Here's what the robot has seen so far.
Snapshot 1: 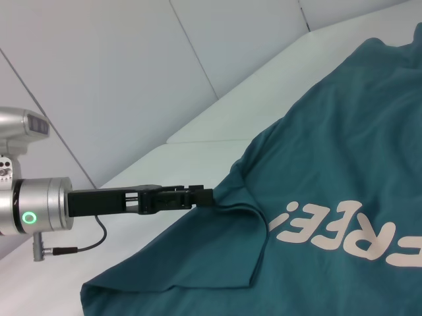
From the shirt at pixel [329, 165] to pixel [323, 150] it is 37 mm.
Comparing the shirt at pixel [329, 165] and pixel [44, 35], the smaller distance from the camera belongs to the shirt at pixel [329, 165].
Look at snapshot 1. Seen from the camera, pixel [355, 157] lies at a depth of 440 mm.
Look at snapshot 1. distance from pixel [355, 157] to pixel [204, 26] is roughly 659 mm
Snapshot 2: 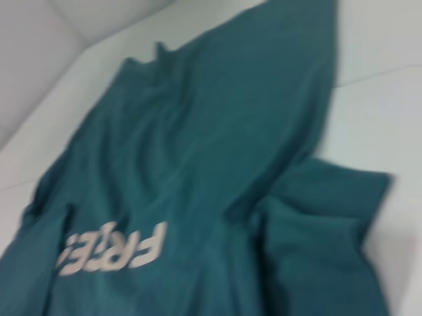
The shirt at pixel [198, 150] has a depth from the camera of 478 mm.
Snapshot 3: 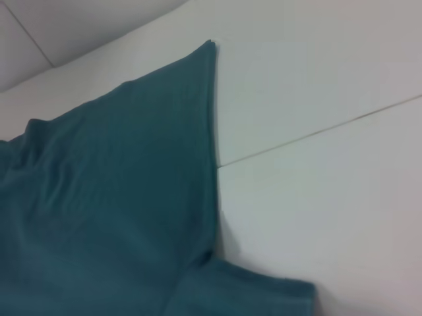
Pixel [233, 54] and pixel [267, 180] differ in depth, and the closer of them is pixel [267, 180].
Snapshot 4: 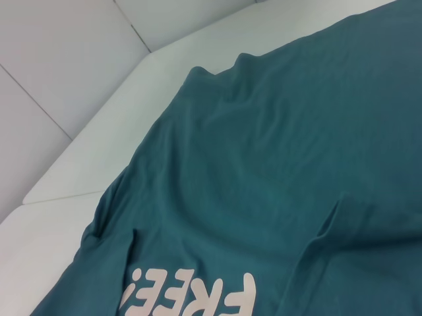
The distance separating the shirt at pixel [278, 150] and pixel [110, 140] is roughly 463 mm.
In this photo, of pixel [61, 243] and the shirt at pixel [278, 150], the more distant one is pixel [61, 243].
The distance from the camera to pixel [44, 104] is 952 mm.
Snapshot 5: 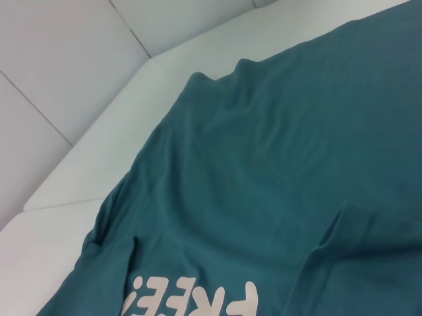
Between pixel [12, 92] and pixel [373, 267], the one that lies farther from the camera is pixel [12, 92].
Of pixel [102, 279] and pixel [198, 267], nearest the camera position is pixel [198, 267].
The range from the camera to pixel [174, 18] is 1053 mm.
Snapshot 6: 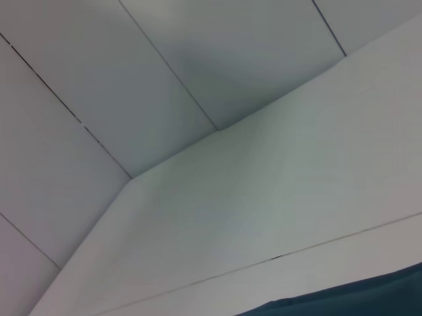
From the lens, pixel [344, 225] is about 462 mm away.
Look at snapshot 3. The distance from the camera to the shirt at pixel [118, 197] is 444 mm.
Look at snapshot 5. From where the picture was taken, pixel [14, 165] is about 889 mm away.
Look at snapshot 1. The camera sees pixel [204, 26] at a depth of 985 mm.
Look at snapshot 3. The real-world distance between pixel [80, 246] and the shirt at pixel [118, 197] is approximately 66 mm.
